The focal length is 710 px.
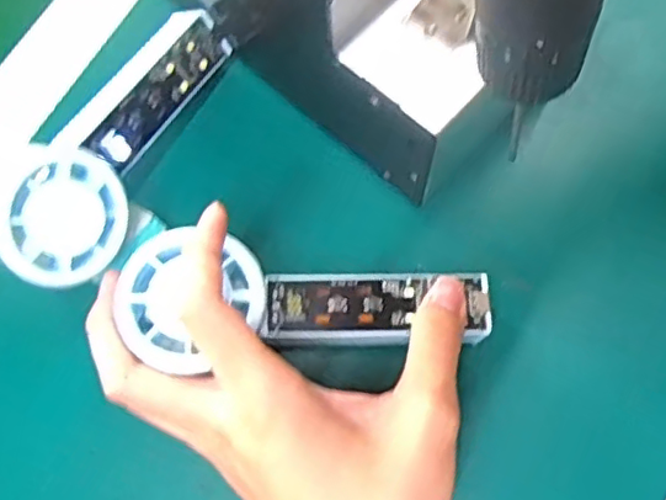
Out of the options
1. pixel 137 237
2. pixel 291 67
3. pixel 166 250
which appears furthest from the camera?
pixel 291 67

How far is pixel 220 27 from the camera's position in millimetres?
353

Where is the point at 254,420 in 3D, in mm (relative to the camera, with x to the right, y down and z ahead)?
(-28, 61, 253)

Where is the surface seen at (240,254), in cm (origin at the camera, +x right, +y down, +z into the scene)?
(-3.7, 0.2, 28.6)

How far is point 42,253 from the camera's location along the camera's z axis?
0.955 ft

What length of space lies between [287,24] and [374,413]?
20.4cm

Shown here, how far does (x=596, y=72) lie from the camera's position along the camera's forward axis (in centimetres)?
35.9

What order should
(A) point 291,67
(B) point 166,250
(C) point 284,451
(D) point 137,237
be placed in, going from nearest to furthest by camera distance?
(C) point 284,451
(B) point 166,250
(D) point 137,237
(A) point 291,67

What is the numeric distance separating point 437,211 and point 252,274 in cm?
10.8

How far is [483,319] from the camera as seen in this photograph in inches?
11.73

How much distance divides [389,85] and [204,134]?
13.2cm

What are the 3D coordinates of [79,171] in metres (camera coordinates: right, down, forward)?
(-0.106, -0.033, 0.298)

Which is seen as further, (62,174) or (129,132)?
(129,132)

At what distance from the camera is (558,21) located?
19.8 cm

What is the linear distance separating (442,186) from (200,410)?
0.16 metres

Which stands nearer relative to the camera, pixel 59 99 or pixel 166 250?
pixel 166 250

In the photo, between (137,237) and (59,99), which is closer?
(137,237)

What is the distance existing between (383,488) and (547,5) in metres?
0.17

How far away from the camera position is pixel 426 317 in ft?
0.93

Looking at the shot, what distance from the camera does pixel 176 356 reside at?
271mm

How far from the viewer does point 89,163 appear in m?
0.30

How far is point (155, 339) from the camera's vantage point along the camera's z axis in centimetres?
27.3

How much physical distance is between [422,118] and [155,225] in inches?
5.42
